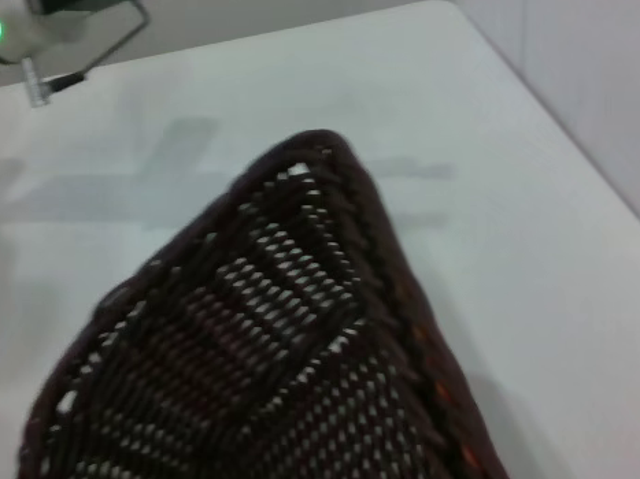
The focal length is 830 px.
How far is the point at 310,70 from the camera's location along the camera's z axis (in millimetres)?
694

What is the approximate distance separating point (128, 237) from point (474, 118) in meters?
0.259

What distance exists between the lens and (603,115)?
0.486m

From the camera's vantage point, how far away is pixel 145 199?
0.581 metres

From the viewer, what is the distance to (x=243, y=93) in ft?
2.239

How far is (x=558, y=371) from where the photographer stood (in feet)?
1.350

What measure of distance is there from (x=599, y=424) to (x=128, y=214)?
13.11 inches

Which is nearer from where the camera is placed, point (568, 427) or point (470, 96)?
point (568, 427)

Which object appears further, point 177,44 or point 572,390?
point 177,44

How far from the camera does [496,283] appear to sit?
46.3 centimetres

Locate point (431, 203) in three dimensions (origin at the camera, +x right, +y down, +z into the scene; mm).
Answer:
(70, -23, 527)

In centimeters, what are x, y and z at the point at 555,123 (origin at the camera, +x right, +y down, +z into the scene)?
(16.1, -7.9, 56.9)

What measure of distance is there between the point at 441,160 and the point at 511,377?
195 mm

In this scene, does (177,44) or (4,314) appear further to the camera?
(177,44)

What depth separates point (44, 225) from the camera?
1.889 ft

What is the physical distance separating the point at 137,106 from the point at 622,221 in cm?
40.2

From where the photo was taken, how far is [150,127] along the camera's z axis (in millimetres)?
662

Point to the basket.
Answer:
[282,370]
